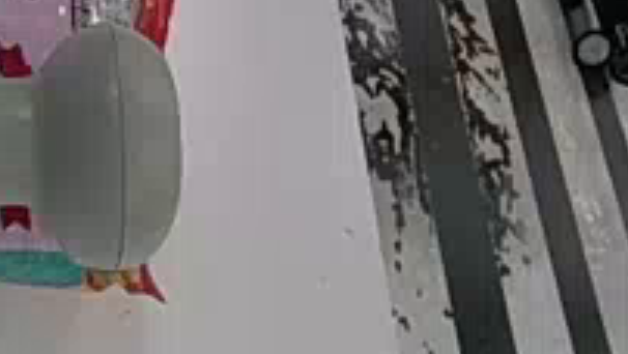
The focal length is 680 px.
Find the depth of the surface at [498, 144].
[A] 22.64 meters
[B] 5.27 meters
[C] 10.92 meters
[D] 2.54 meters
D
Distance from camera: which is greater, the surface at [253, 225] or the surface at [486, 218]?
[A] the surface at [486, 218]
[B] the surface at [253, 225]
A
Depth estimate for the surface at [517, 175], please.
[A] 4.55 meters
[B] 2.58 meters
B
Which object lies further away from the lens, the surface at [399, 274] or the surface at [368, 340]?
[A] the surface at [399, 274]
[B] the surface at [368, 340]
A
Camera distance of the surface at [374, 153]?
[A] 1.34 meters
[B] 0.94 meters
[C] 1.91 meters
C
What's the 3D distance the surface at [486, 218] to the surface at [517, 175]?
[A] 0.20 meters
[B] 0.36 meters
B
